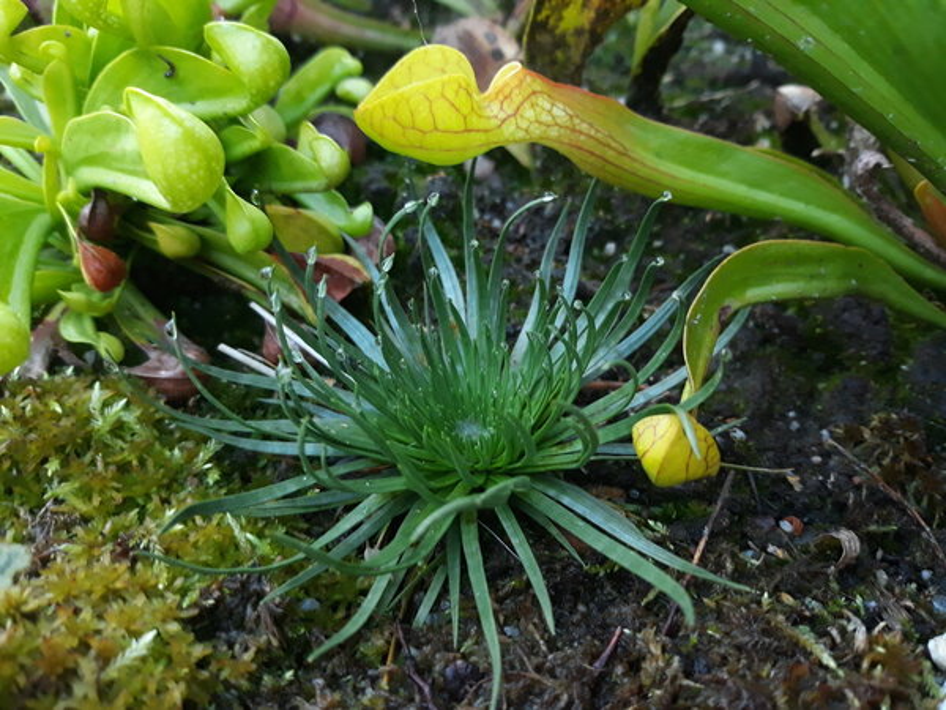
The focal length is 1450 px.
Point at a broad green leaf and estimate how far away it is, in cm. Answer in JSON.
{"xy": [171, 82], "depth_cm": 28.5}
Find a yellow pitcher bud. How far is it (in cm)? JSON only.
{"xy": [674, 450], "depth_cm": 24.7}
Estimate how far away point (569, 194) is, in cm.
34.2
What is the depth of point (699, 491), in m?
0.277
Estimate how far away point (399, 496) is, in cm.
26.6
